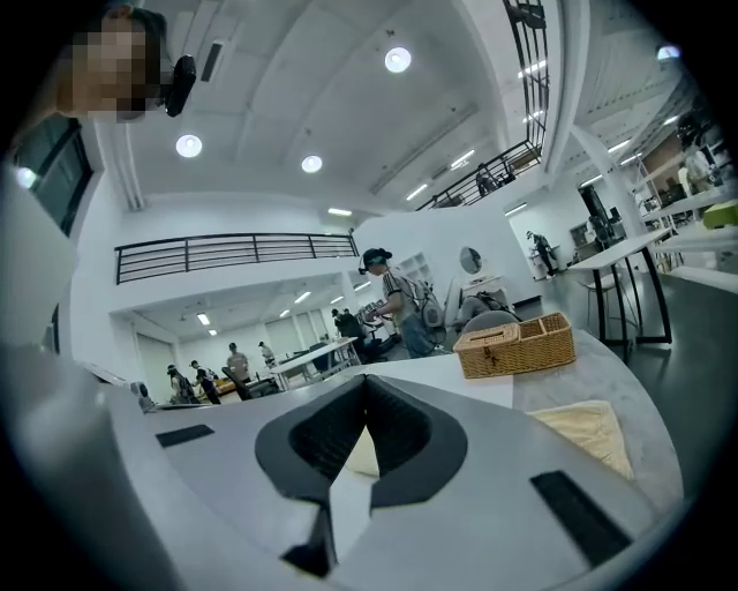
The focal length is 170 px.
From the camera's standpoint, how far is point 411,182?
7070mm

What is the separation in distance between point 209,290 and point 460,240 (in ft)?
16.919

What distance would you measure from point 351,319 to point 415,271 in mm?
1908

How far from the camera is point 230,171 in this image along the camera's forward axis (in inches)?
130.19

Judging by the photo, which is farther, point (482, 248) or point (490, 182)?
point (490, 182)

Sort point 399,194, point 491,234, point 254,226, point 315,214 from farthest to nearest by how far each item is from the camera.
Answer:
point 399,194, point 315,214, point 254,226, point 491,234

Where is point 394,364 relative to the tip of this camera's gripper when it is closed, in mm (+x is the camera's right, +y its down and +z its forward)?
(133, 309, 713)

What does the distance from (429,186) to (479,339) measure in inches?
348.34

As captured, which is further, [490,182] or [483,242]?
[490,182]

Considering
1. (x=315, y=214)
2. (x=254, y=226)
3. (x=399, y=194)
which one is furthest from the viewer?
(x=399, y=194)

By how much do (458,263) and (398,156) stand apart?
191.37 inches

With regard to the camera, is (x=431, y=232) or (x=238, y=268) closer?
(x=238, y=268)

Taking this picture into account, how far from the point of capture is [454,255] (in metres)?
3.532

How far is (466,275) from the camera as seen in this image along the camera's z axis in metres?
3.417

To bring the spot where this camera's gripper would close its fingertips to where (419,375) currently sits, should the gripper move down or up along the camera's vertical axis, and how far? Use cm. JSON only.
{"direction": "down", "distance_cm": 26.4}

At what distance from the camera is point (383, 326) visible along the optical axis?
4110 mm

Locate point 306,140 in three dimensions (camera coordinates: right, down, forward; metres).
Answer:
(-1.772, -4.220, 3.799)

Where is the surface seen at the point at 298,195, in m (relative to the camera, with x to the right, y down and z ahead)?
(-2.144, -2.866, 4.629)

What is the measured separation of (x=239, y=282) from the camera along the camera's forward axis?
301.9cm

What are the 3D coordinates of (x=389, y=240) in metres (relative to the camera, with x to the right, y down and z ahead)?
(0.528, -1.360, 4.565)

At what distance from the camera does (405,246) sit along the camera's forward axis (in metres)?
4.271

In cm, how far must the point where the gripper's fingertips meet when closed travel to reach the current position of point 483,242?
396.5

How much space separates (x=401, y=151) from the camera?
5.245 metres

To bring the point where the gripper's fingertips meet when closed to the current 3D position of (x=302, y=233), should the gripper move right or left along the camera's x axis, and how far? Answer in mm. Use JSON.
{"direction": "left", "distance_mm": 1812}

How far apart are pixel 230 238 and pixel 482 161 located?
9.749m

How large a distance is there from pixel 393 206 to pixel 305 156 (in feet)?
16.006

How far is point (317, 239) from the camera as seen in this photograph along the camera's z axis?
15.999 feet
